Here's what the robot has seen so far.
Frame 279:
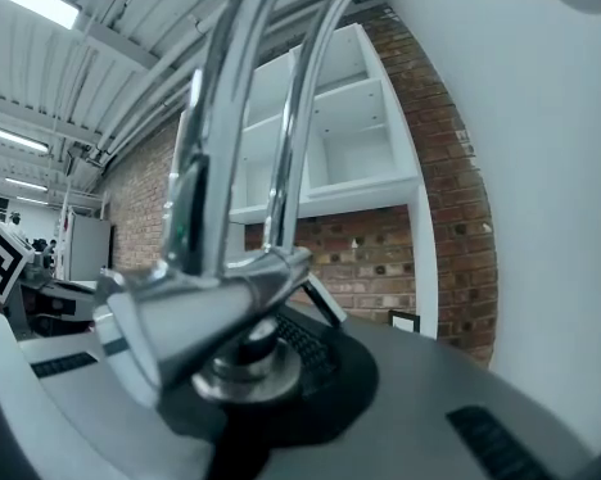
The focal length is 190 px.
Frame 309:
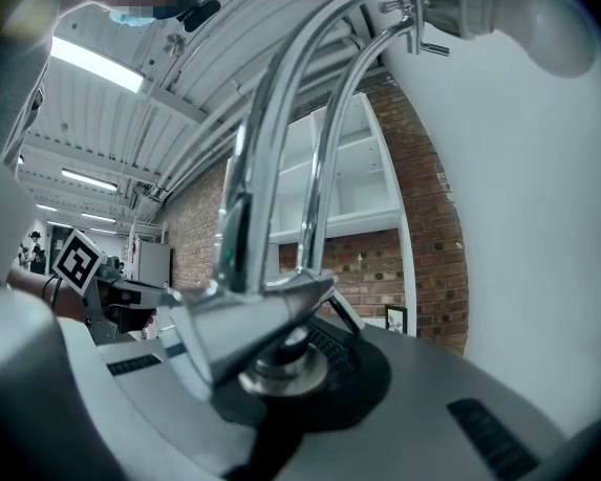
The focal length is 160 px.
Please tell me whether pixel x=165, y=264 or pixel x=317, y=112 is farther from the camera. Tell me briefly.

Pixel x=165, y=264 is deeper.

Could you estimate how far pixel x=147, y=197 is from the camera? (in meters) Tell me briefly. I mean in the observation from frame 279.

Depth: 1.47 m.

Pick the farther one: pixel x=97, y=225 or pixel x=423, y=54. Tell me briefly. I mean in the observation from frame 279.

It's pixel x=97, y=225.

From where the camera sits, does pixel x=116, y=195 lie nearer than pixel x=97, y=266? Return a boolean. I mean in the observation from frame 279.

false

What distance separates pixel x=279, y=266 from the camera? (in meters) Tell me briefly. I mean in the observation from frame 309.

About 1.07 m.

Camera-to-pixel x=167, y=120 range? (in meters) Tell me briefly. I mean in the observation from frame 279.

Estimated at 1.47 m.

